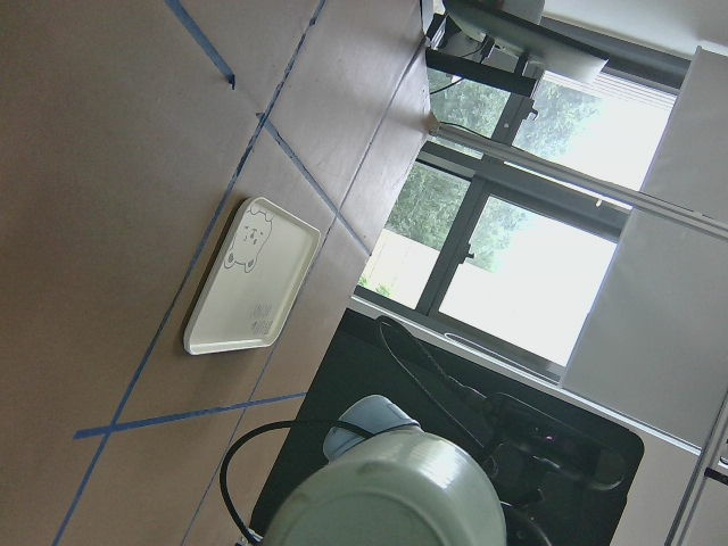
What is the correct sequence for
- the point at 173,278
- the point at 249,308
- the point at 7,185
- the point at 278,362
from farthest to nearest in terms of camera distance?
1. the point at 278,362
2. the point at 249,308
3. the point at 173,278
4. the point at 7,185

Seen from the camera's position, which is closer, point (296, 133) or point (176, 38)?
point (176, 38)

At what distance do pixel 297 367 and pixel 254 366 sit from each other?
10.23 inches

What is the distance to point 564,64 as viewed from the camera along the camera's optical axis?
1.02 meters

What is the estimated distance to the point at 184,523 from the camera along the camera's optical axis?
94.1 centimetres

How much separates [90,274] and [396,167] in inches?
36.04

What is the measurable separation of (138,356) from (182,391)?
0.490ft

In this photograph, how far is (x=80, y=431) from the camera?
1.801 feet

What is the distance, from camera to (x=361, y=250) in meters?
1.30

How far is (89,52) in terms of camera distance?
0.38 m

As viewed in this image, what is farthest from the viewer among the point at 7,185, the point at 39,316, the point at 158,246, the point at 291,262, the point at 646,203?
the point at 646,203

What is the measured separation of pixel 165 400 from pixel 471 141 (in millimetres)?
1024

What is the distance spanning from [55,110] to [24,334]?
18.3 centimetres

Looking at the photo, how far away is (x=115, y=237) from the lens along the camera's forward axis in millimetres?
482

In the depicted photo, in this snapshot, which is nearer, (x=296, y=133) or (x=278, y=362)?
(x=296, y=133)

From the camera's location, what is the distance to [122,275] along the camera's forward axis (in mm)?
512

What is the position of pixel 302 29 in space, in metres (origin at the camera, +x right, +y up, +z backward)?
(-0.075, 0.296, -0.633)

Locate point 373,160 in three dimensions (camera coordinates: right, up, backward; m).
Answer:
(0.019, 0.238, -1.093)

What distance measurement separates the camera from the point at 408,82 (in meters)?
1.10

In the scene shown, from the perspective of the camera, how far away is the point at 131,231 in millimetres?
498

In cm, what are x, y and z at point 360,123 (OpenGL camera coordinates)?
(-0.8, 27.0, -93.6)

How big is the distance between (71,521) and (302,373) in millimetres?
678

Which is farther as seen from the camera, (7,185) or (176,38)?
(176,38)
